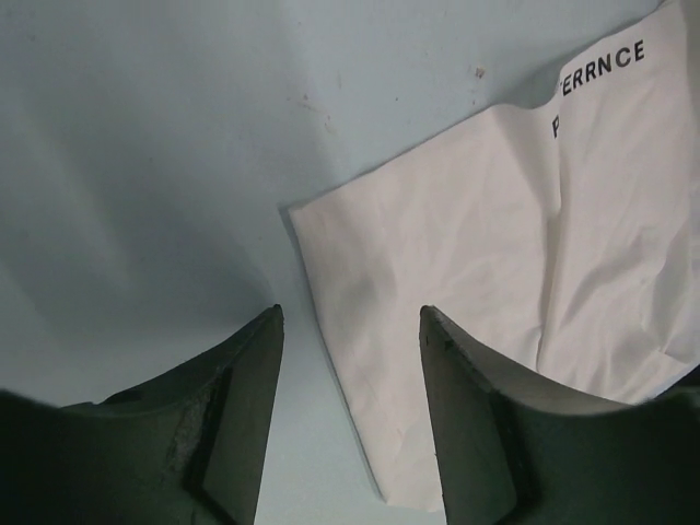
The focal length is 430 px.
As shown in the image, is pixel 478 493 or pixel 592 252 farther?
pixel 592 252

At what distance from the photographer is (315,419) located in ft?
0.575

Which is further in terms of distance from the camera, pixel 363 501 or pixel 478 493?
pixel 363 501

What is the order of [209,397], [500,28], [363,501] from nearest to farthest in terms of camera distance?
[209,397]
[500,28]
[363,501]

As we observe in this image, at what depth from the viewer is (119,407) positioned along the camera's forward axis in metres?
0.066

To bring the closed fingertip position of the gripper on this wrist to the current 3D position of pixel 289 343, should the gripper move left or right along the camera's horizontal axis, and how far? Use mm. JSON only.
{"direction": "left", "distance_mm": 22}

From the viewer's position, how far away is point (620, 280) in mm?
239

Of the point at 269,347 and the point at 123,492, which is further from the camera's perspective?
the point at 269,347

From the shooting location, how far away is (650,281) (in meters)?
0.253

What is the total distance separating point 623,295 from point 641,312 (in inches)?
1.05

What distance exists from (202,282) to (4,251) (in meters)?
0.052

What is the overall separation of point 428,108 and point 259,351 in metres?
0.105

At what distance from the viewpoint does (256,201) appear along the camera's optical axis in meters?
0.139

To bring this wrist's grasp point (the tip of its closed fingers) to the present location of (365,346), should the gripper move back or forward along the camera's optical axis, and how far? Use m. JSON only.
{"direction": "forward", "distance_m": 0.026}

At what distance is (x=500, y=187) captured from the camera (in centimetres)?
18.2

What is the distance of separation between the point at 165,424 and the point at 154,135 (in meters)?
0.090

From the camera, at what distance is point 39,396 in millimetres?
127

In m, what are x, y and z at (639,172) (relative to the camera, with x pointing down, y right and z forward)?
(-0.048, 0.148, 0.219)

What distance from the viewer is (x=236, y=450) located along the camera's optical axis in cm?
9.5

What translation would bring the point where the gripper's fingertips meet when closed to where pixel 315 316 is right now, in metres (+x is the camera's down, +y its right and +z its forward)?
(0.001, -0.013, 0.012)

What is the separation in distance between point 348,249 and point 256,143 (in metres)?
0.050

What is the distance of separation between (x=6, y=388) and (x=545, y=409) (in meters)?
0.143

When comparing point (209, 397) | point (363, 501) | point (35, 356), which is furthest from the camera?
point (363, 501)

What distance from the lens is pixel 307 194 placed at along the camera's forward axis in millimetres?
147

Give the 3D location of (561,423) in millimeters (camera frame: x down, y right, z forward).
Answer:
(18, 24, 48)

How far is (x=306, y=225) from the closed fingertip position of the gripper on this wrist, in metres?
0.035

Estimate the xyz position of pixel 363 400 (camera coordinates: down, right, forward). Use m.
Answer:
(0.058, 0.004, 0.184)
